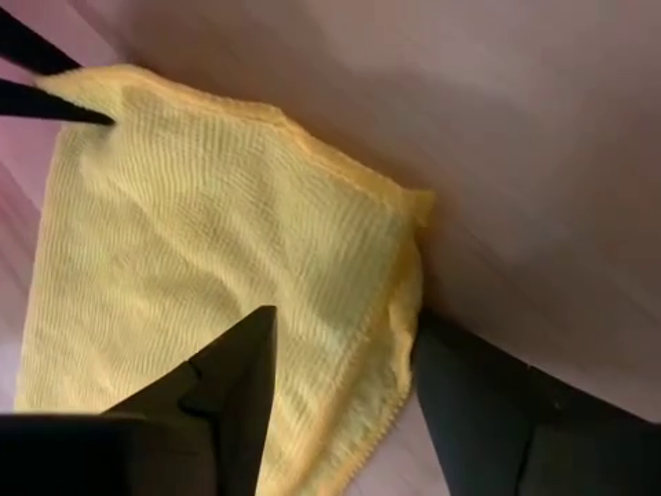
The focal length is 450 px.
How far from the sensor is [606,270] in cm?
8.3

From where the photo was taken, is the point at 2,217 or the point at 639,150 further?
the point at 2,217

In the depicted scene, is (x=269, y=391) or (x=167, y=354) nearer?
(x=269, y=391)

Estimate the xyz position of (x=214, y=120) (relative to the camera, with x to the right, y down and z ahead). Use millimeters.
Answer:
(-31, -34, 117)

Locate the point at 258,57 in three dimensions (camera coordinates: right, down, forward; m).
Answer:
(-0.018, -0.047, 0.110)

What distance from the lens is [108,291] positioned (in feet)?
0.52

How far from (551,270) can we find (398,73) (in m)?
0.05

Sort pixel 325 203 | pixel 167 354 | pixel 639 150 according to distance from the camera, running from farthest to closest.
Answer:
pixel 167 354 > pixel 325 203 > pixel 639 150

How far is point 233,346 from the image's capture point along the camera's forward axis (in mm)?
79

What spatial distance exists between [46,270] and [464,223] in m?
0.17

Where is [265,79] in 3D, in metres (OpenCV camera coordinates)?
(-0.016, -0.042, 0.111)

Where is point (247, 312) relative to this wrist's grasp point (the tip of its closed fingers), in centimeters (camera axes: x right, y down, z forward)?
(-2.9, -0.2, 1.5)

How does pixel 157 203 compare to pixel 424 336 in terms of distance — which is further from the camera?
pixel 157 203

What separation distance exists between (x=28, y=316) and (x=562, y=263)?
0.21 m

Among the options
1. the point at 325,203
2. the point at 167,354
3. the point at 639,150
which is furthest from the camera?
the point at 167,354

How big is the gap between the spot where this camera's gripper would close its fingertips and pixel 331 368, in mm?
12

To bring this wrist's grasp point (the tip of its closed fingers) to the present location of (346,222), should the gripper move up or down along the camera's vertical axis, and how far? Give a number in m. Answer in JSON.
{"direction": "up", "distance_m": 0.026}

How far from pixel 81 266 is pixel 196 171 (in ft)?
0.25

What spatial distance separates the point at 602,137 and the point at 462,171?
0.97 inches

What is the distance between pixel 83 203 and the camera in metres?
0.16

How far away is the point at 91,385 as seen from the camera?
179mm

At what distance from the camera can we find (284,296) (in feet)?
0.38

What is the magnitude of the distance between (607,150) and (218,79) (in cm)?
9.2

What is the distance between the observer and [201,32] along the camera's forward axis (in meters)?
0.12

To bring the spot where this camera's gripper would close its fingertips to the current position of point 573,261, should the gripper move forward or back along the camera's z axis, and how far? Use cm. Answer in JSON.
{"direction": "back", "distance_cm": 2.4}

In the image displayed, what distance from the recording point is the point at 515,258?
9.0 centimetres

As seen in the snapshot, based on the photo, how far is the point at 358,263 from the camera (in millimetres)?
103
